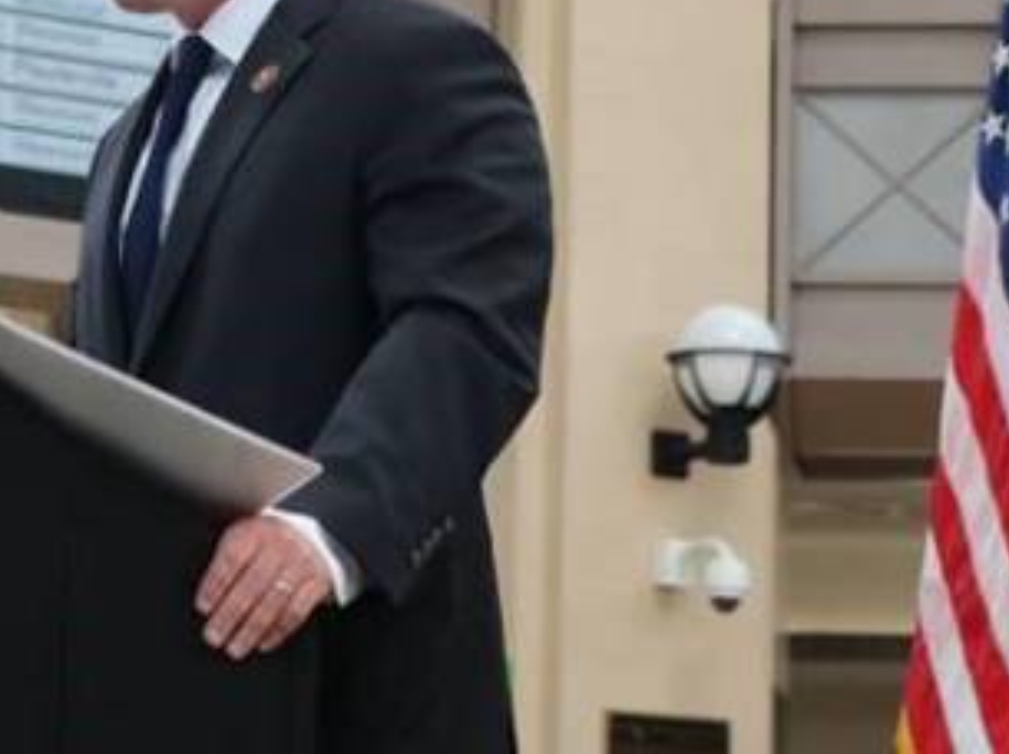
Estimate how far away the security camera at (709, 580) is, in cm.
1510.9
